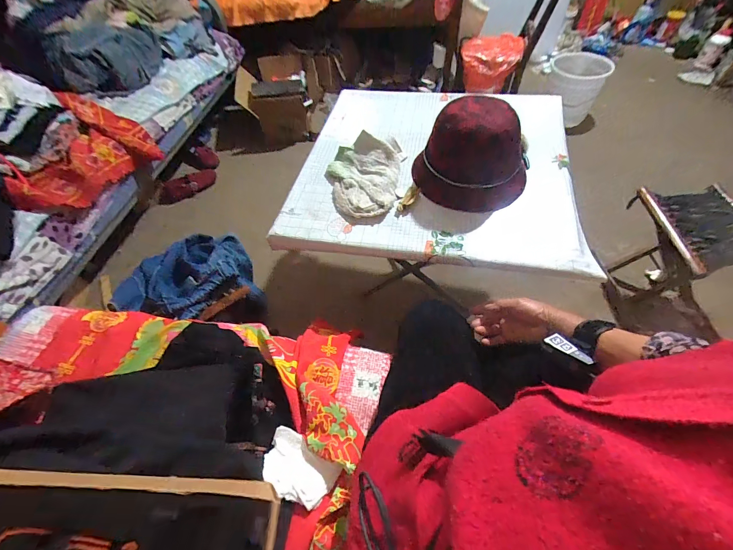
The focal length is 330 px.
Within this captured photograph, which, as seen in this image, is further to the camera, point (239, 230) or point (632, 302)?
point (239, 230)

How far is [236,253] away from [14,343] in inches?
19.20

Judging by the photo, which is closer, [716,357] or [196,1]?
[716,357]

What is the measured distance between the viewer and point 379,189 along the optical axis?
2.310ft

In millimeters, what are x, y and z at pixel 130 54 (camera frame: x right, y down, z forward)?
(-867, -809, 1198)

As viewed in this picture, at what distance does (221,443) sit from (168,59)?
1.458m

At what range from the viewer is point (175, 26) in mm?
1194

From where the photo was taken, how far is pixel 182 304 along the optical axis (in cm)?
78.5

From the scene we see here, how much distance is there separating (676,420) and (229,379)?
0.546m

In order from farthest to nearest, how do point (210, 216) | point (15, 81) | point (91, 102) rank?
point (210, 216)
point (91, 102)
point (15, 81)

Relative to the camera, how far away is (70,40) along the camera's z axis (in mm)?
1090

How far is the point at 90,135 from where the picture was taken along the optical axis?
1.036 m

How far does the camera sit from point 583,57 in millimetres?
1640

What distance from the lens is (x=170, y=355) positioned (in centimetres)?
55.8

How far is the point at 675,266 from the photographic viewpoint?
3.456ft

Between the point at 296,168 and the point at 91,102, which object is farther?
the point at 296,168

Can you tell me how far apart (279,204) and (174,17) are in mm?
797

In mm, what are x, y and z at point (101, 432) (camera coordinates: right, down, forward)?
(-340, 203, 420)

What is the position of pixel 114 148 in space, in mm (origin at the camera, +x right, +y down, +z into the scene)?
(-805, -404, 1046)

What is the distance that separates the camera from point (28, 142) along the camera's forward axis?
0.946 metres

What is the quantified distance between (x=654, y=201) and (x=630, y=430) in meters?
1.091

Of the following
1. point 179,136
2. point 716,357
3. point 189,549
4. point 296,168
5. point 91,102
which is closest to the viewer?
point 716,357

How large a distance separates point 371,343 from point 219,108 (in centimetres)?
128.3
